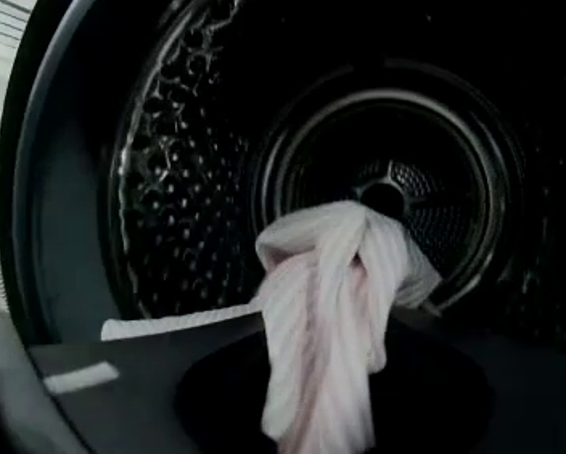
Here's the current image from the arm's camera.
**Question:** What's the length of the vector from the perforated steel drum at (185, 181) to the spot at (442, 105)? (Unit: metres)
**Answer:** 0.465 metres or so.

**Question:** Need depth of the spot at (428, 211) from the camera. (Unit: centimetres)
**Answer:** I'd say 40.2 centimetres.

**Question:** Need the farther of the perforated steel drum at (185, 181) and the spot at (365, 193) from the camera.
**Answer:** That's the spot at (365, 193).

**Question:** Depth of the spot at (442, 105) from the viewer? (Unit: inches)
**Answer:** About 13.5 inches.

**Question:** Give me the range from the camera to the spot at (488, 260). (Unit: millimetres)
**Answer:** About 348 millimetres.

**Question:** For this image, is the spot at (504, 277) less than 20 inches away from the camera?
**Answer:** yes

